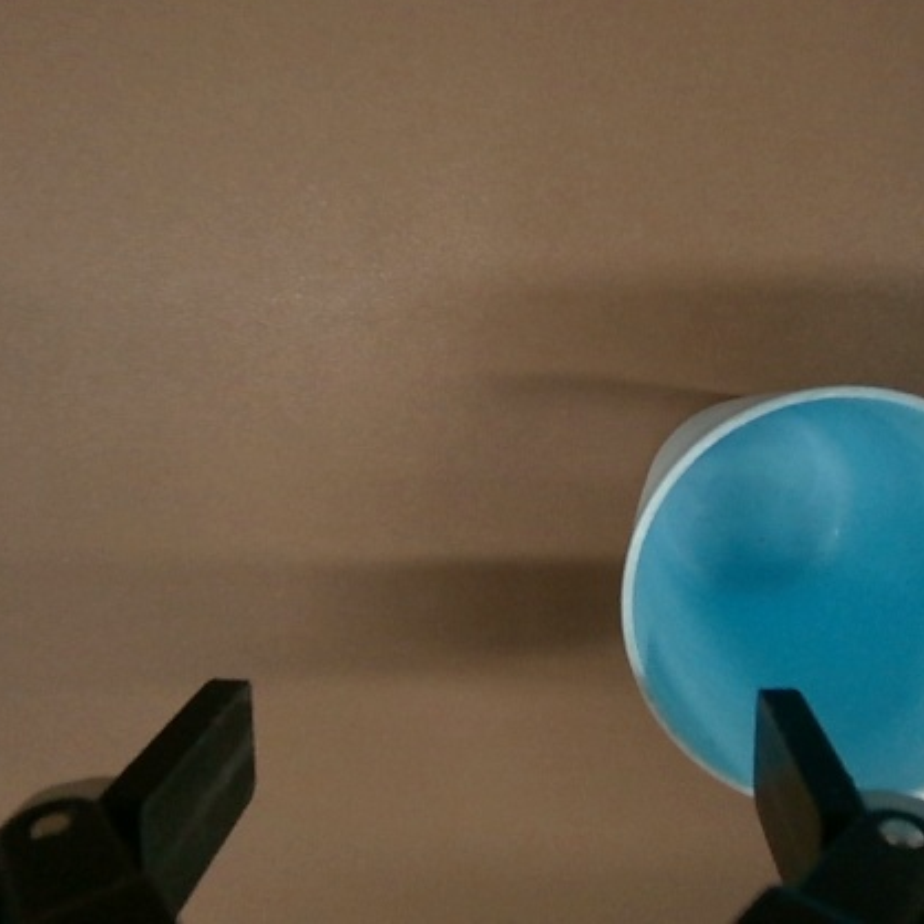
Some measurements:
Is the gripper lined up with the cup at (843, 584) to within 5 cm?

no

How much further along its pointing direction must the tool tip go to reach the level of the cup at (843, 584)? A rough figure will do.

Something like 2 in.

